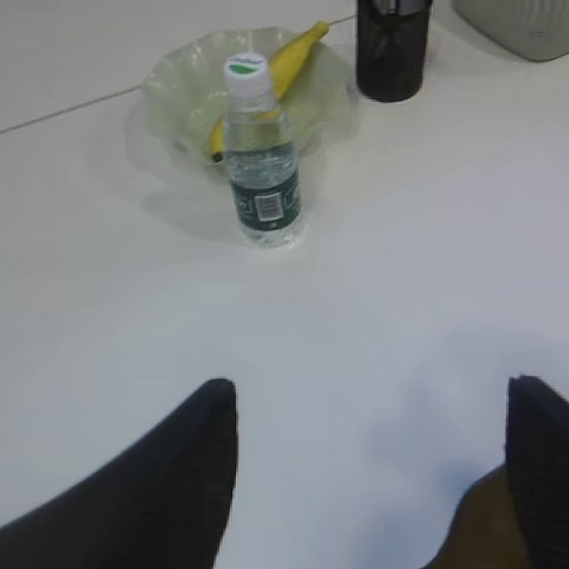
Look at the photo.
Question: Estimate depth: the bottle at x=260, y=151.
Answer: 0.459 m

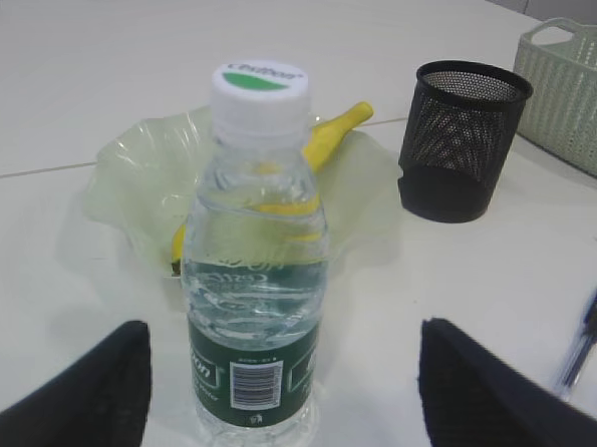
Question: Estimate depth: the banana at x=328, y=134.
Answer: 0.381 m

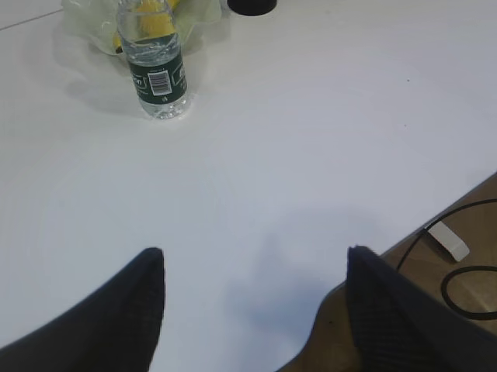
Question: Estimate depth: the bottle at x=149, y=36.
Answer: 0.376 m

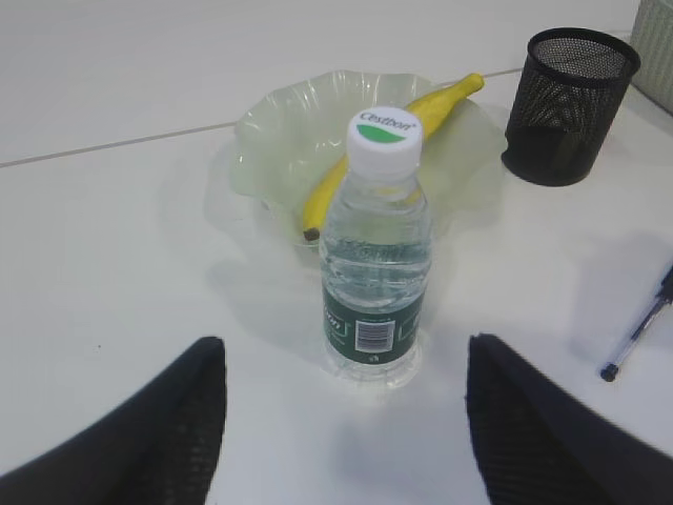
Question: Estimate depth: the banana at x=433, y=107.
Answer: 0.430 m

